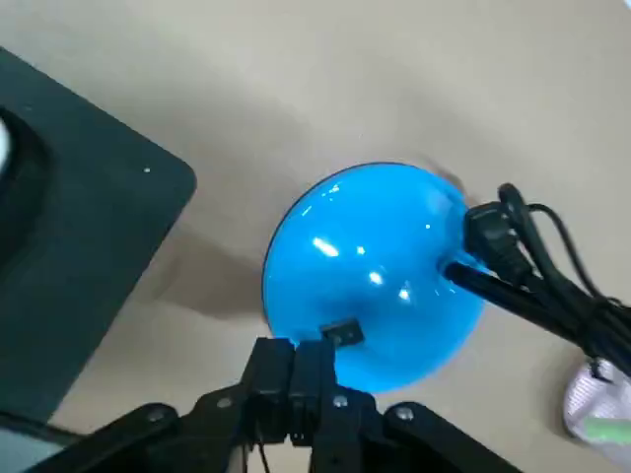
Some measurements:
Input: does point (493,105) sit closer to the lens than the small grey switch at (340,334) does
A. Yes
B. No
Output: B
